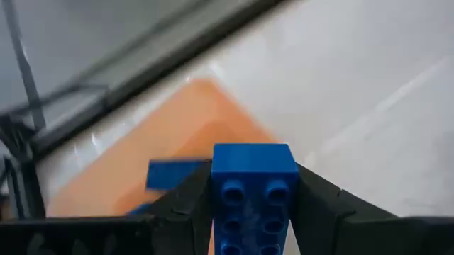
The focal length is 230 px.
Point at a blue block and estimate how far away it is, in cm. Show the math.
Pixel: (253, 190)
Edge pixels: (213, 199), (290, 199)
Size in pixels = 290 - 213 = 77 px
Physical size ≈ 2.8 cm
Distance = focal length * physical size / size in pixels = 230 * 2.8 / 77 = 8.4 cm
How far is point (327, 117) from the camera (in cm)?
25.5
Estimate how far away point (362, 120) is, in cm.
24.6
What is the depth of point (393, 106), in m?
0.24
